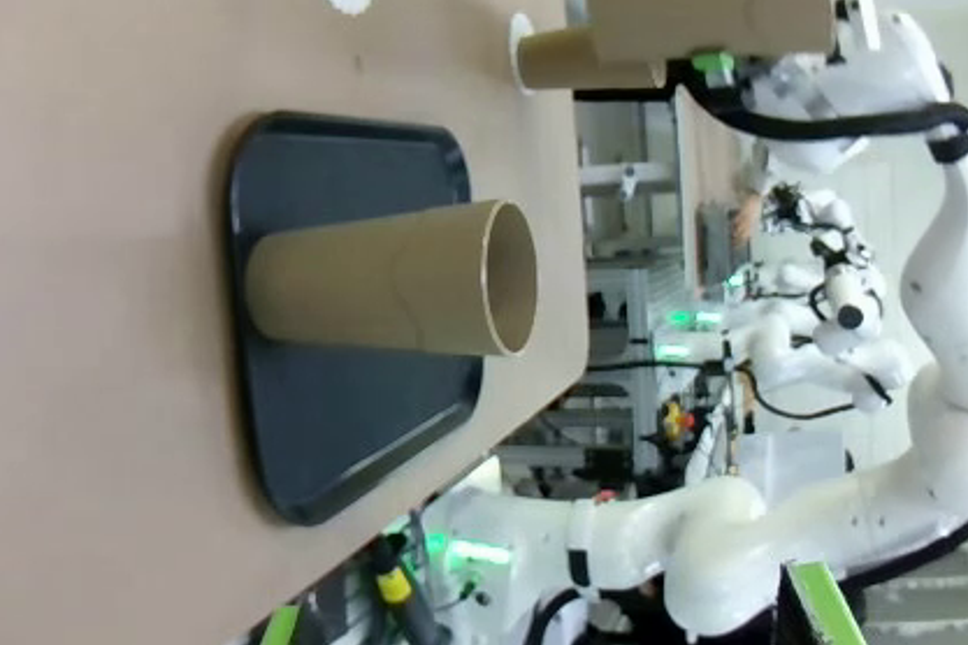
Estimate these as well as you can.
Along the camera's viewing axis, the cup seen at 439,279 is 42.2 cm out.
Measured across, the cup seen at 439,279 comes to 7.1 cm.
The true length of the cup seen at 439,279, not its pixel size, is 17.1 cm.
